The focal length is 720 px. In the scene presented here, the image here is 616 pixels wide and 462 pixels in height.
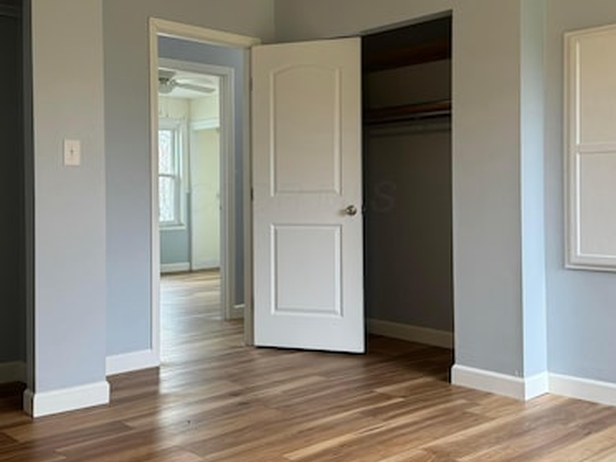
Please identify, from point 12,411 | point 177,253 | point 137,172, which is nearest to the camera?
point 12,411

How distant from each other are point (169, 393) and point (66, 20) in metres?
1.94

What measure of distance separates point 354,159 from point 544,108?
128 cm

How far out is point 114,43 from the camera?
4.09 metres

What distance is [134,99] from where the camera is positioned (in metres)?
4.20

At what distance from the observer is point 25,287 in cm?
375

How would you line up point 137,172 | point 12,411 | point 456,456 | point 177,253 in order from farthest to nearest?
point 177,253 > point 137,172 > point 12,411 > point 456,456

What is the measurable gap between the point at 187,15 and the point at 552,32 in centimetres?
217

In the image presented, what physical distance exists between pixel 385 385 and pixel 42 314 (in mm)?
1824

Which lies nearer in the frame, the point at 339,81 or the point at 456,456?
the point at 456,456

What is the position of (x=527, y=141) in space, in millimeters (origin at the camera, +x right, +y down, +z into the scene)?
(1117, -460, 3671)

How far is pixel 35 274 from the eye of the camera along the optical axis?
3.34 meters

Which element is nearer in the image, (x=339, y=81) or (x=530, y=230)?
(x=530, y=230)

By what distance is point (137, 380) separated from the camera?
4031 mm

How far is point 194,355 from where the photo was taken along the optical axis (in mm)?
4696

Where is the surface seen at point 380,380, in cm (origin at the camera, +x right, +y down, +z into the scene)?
(40, 83, 406)

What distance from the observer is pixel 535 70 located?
3712mm

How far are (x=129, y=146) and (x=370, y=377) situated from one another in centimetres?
194

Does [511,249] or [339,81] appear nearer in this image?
[511,249]

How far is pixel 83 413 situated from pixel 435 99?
3.05m

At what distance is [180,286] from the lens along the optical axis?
839 cm

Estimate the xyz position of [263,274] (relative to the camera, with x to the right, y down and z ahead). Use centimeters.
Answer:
(-30, 29, 487)

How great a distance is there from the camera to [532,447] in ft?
9.78
